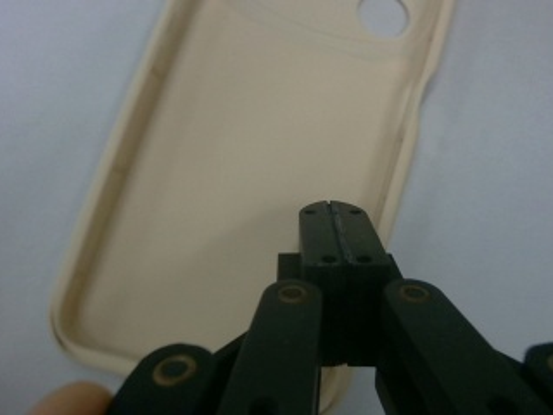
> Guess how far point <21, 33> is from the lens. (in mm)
approx. 122 mm
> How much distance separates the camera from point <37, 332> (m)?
approx. 0.108 m
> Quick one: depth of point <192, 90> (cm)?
approx. 12.0 cm
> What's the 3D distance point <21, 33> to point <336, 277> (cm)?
approx. 12.4 cm
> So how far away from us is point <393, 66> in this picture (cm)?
approx. 12.4 cm
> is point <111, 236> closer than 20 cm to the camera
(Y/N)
Y
